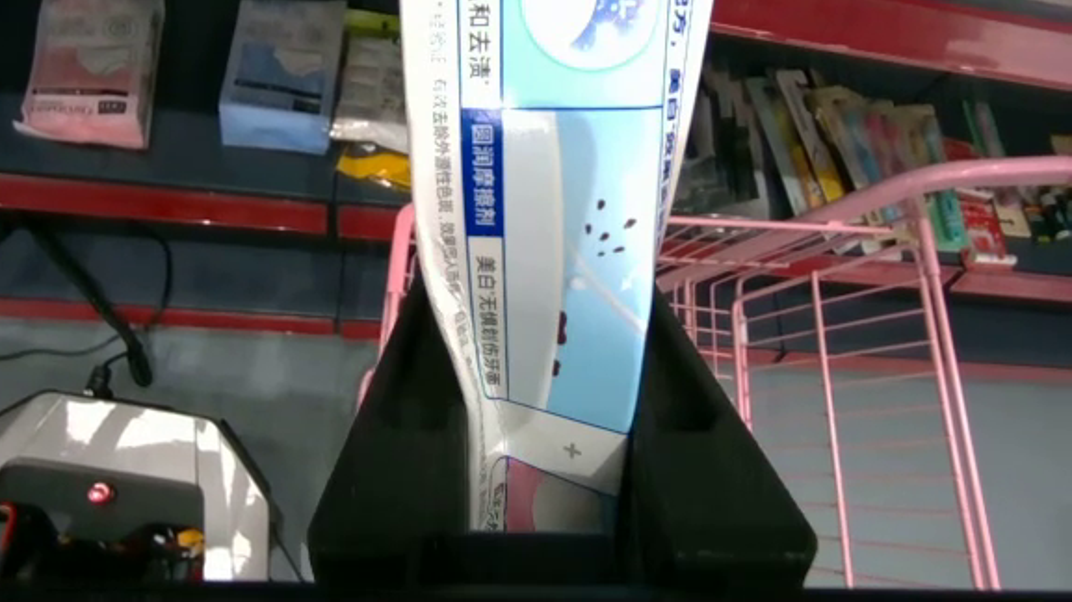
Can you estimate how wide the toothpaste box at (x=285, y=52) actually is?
It's about 11.2cm across.
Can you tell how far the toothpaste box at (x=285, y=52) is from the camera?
About 65.3cm from the camera.
